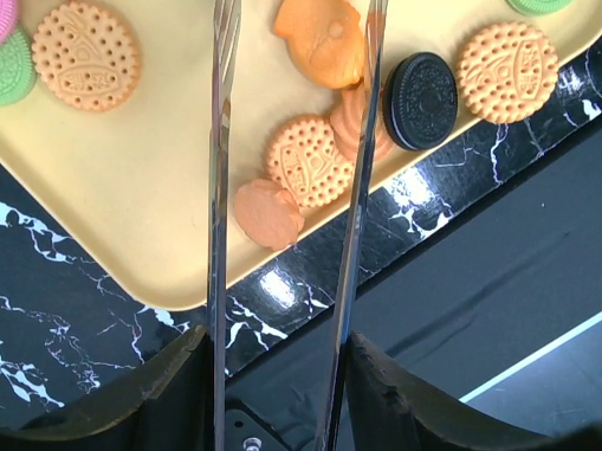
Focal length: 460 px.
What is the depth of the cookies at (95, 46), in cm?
21.9
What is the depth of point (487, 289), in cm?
30.3
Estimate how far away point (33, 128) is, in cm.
23.6
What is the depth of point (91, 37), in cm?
21.2
